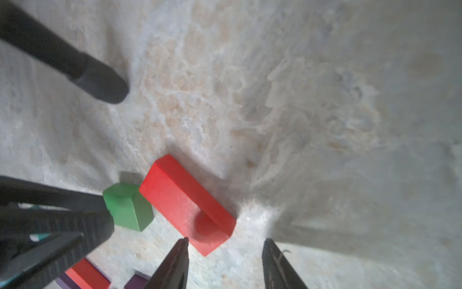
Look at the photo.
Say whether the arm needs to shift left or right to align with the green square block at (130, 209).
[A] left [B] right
A
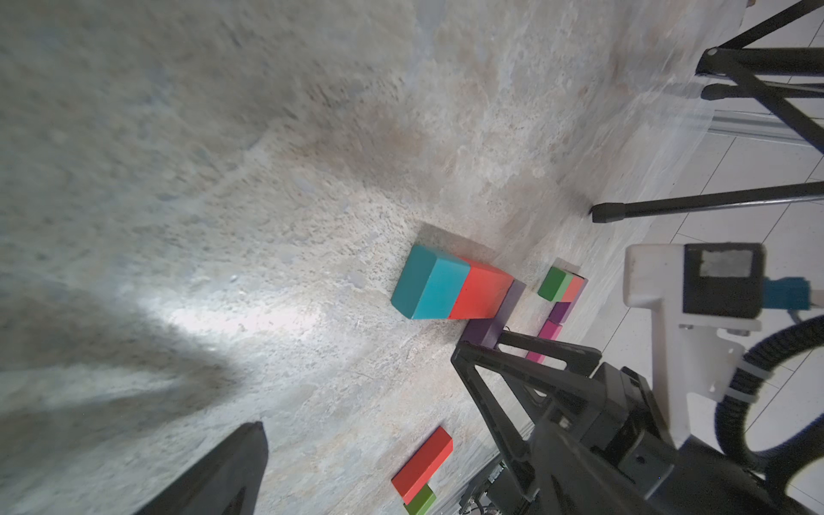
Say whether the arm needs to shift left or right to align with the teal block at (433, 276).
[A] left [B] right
B
